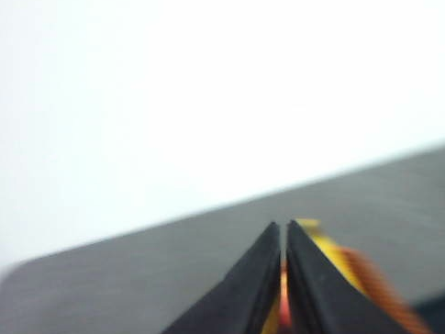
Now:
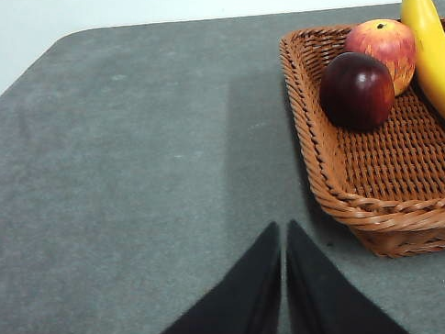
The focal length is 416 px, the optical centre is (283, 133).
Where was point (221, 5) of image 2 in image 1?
[117, 221]
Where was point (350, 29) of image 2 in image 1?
hidden
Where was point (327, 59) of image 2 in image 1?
hidden
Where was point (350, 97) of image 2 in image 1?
out of view
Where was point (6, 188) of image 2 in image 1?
out of view
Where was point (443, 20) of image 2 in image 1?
hidden
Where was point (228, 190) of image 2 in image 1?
out of view
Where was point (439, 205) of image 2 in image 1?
out of view
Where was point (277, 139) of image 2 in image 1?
out of view
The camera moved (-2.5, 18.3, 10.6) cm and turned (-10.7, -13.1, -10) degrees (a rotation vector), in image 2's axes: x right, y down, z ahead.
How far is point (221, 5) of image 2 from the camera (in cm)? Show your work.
Same point in image 1: (117, 221)
Lens distortion: small
Without the rotation = (117, 221) rotated by (10.7, 13.1, 10) degrees = (216, 119)
Shift in y = 119 - 5 = 114 px
Pixels from centre = 119 - 133 = -14 px
Depth = (focal length · move down - pixels from centre · move ahead) / shift = (416 · 18.3 - (-14) · 10.6) / 114 = (7612.8 - (-148.4)) / 114 = 7761.2 / 114 = 68.1 cm
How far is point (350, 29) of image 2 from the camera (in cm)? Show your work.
Same point in image 1: hidden, so can't triangulate
Depth ≈ 43.9 cm
